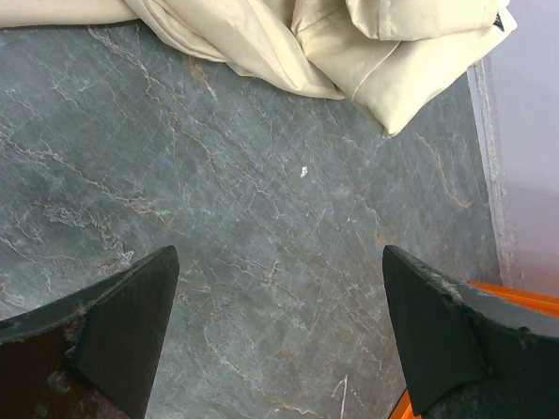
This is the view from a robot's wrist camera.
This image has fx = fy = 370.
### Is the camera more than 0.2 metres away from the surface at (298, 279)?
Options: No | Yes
Yes

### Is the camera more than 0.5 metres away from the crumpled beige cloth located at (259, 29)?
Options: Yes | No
No

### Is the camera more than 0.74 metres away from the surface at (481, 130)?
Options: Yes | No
No

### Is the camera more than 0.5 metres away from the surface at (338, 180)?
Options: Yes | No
No

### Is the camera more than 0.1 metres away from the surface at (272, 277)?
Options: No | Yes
Yes

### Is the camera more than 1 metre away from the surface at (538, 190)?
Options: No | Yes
No

